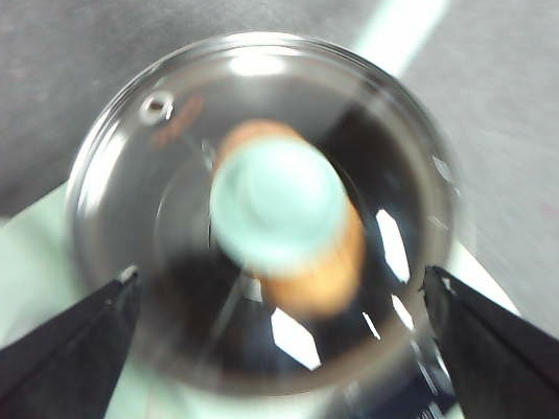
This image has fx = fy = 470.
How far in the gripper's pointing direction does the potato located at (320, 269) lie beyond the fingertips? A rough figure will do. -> 68 mm.
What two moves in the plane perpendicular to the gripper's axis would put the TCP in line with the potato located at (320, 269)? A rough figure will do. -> Right by 14 mm, then down by 38 mm.
